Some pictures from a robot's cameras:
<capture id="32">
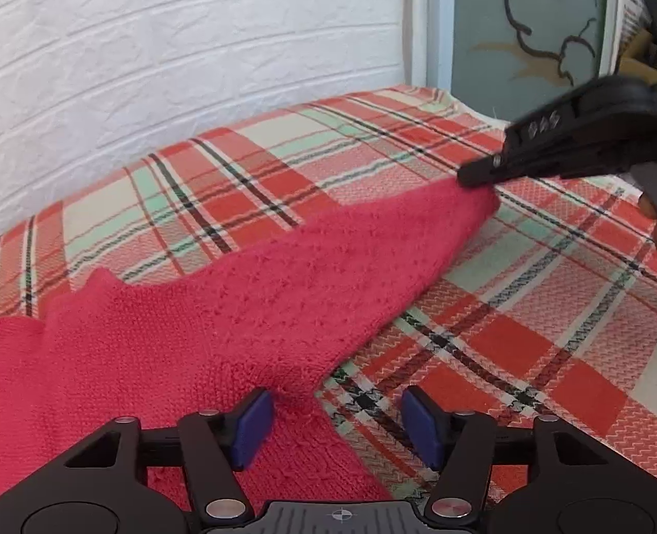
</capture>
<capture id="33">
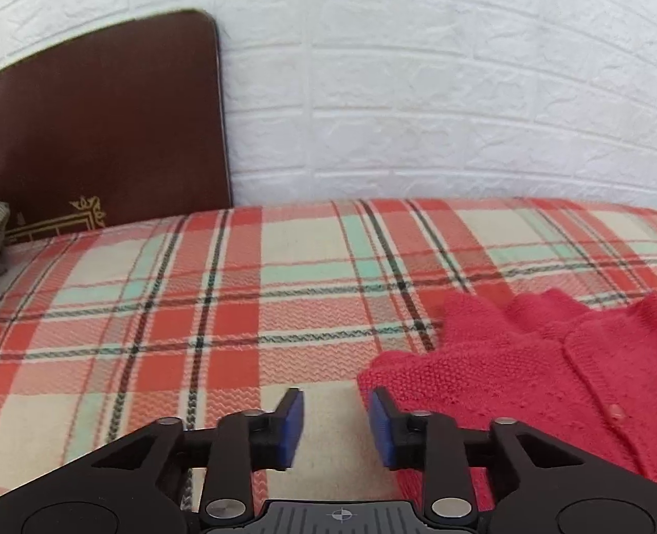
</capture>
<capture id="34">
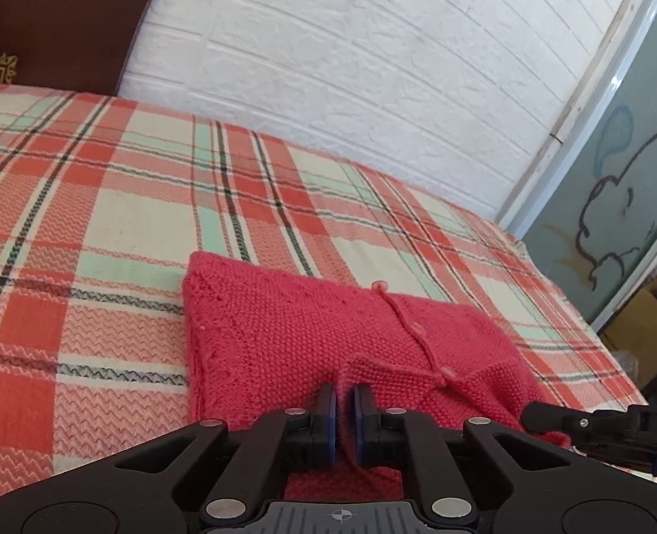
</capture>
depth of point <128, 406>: 133 mm
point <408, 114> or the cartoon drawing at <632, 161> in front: Point <408, 114>
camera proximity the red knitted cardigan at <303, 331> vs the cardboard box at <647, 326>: The red knitted cardigan
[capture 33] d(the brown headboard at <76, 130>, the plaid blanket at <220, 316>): 316 mm
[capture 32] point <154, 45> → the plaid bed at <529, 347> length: 473 mm
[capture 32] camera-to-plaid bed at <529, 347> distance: 170 mm
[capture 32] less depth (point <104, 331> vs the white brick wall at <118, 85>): Point <104, 331>
